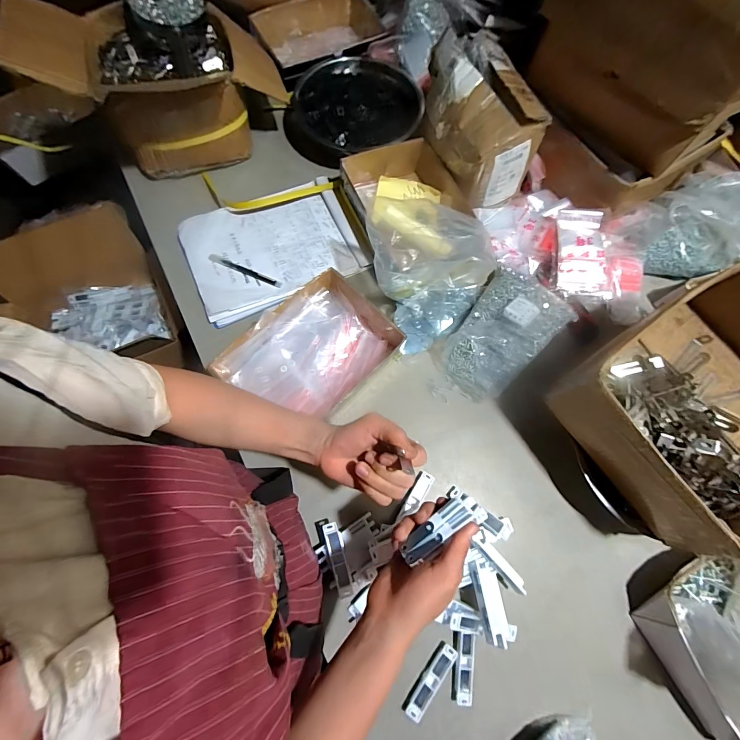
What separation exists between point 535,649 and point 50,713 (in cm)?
54.4

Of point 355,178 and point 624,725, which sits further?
point 355,178

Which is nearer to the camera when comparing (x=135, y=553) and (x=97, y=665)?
(x=97, y=665)

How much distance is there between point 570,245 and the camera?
0.615 meters

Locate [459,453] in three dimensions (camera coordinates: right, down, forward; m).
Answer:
(0.141, 0.132, 0.560)

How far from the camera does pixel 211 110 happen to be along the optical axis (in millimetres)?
598

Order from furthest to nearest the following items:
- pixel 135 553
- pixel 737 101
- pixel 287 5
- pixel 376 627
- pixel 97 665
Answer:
pixel 287 5, pixel 737 101, pixel 376 627, pixel 135 553, pixel 97 665

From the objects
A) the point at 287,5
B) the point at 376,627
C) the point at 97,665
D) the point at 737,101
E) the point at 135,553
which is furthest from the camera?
the point at 287,5

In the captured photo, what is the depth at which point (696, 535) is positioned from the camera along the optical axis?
15.50 inches

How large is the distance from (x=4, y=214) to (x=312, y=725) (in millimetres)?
1560

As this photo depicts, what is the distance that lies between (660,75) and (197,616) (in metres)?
0.779

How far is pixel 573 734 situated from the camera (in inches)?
17.43

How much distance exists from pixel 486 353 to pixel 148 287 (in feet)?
2.602

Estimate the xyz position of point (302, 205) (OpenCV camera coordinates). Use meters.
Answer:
(-0.126, -0.307, 0.666)

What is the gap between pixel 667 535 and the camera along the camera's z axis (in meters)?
0.440

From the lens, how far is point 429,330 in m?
0.612

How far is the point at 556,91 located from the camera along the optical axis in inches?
23.27

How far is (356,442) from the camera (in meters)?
0.393

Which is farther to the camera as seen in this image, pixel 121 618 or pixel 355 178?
pixel 355 178

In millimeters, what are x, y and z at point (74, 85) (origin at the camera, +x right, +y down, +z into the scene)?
(-421, -406, 508)

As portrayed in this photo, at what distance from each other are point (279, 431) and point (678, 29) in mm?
683

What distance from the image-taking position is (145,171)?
0.656 m

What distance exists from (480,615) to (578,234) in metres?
0.619
